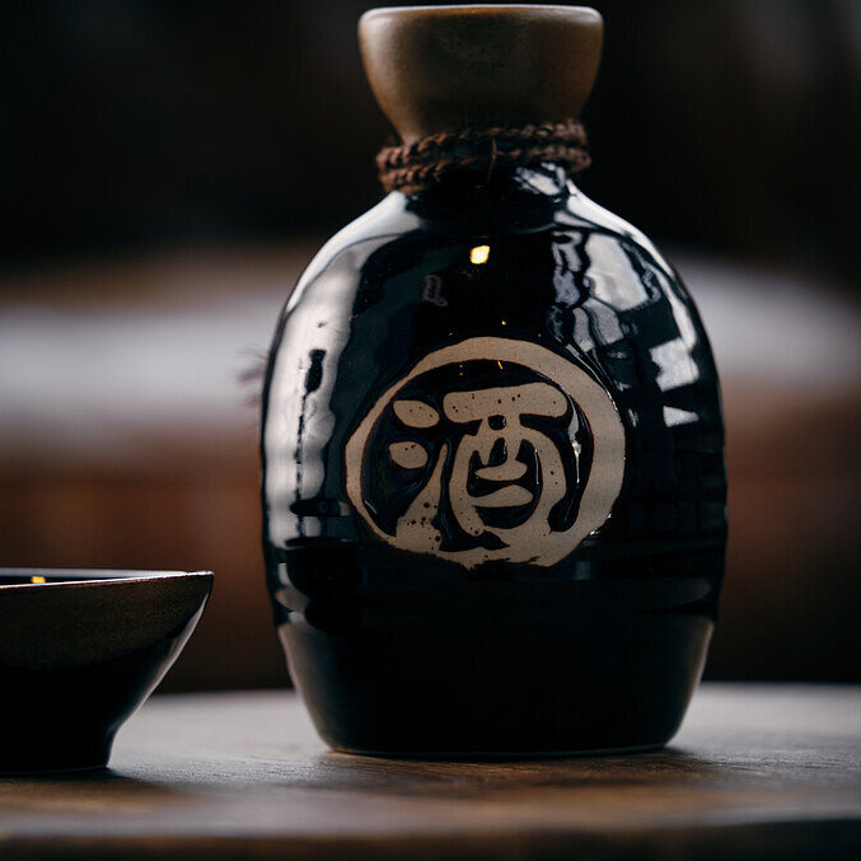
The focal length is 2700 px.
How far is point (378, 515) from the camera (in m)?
0.515
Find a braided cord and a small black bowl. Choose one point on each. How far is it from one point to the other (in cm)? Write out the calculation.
Braided cord: at (481, 151), depth: about 54.0 cm
Small black bowl: at (13, 655), depth: about 49.7 cm
Gap across the image: about 13.1 cm
Depth gap = 54.0 - 49.7 = 4.3 cm
Straight-line distance = sqrt(gap across the image^2 + depth gap^2) = sqrt(13.1^2 + 4.3^2) = 13.8 cm
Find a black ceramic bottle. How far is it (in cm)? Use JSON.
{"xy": [492, 433], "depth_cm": 50.8}
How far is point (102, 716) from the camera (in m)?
0.511
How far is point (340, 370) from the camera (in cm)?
52.3
